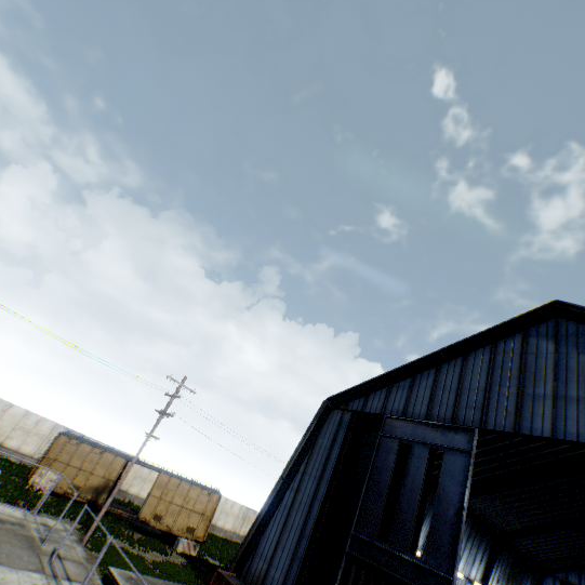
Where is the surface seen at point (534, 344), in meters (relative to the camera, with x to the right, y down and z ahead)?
(10.94, 2.42, 14.94)

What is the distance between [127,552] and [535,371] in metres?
23.5

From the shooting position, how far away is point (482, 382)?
50.6 feet

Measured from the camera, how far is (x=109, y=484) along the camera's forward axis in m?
25.2

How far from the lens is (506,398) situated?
46.8 feet

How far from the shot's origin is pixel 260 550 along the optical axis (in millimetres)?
17485

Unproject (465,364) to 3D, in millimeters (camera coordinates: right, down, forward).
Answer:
(8597, 3671, 16533)

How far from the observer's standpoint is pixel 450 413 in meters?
15.5

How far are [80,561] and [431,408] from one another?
56.8 feet

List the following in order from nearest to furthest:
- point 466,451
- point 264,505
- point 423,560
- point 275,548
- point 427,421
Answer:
point 423,560 → point 466,451 → point 427,421 → point 275,548 → point 264,505

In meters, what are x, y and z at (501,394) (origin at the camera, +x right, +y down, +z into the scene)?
(9.18, 4.53, 14.53)

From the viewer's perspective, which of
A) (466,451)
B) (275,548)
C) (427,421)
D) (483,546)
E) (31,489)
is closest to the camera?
(466,451)

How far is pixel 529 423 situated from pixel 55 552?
1975 cm

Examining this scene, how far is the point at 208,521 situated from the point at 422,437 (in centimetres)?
1954

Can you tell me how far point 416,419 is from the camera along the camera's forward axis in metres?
16.3

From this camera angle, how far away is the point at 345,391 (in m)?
20.2

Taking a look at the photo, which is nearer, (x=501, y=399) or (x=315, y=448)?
(x=501, y=399)

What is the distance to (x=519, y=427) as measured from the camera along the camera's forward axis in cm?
1323

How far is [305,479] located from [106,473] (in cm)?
1614

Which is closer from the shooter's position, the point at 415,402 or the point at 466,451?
the point at 466,451

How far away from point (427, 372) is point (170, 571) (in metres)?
18.1

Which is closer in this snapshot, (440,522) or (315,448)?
(440,522)

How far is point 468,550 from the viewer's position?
103 feet
